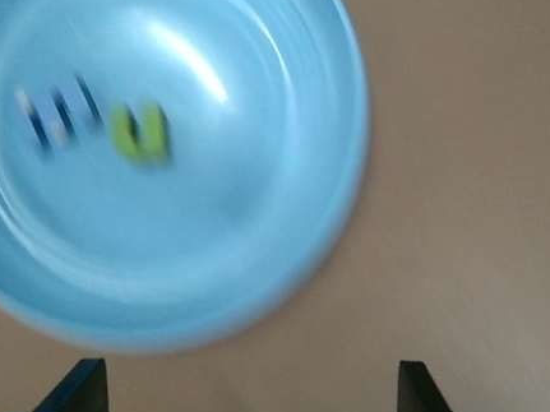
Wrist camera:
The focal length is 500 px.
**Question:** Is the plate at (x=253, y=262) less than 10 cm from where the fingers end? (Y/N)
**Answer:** Y

